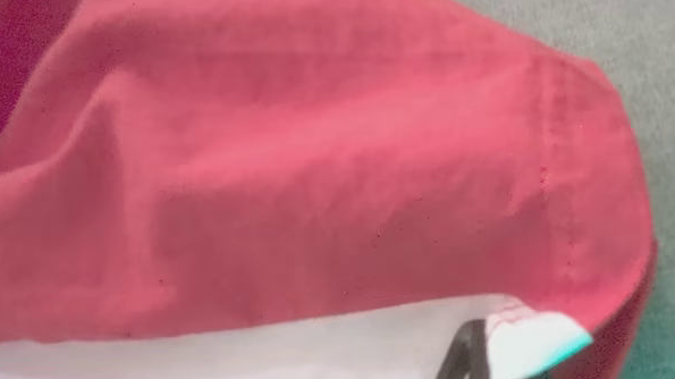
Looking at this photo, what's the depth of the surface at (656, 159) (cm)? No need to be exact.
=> about 12 cm
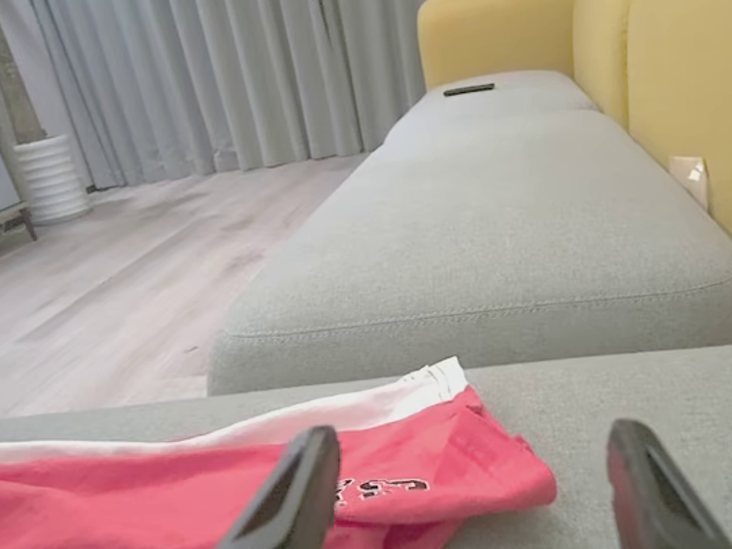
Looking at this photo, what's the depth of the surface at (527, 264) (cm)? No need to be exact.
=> about 65 cm
